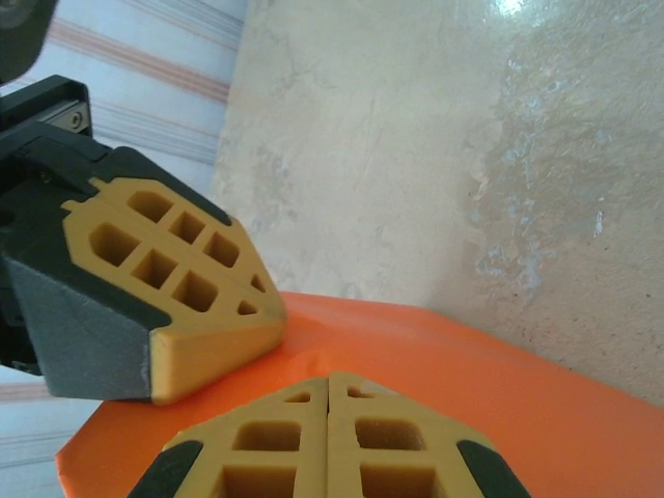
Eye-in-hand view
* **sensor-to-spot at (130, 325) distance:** 3.6 in
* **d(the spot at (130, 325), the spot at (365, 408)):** 2.2 in
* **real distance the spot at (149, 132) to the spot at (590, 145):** 23.9 in
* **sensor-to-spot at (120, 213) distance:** 4.2 in
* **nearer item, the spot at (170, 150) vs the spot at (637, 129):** the spot at (637, 129)
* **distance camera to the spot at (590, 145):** 8.1 in
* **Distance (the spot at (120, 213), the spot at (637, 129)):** 8.6 in
